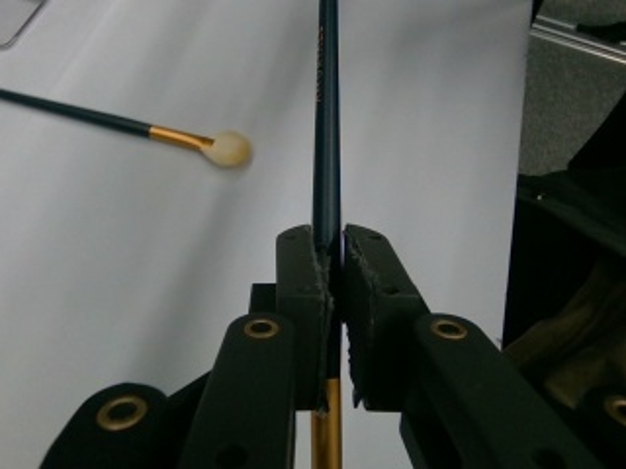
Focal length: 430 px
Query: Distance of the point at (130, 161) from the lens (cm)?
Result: Around 23.0cm.
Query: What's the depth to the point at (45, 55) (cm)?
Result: Around 24.7cm.
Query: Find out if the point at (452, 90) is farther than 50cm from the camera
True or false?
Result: False.
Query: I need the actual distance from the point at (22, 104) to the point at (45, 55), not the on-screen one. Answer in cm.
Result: Around 3.7cm.
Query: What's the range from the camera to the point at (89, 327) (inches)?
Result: Around 7.8in.
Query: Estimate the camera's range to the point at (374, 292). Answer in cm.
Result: Around 7.6cm.
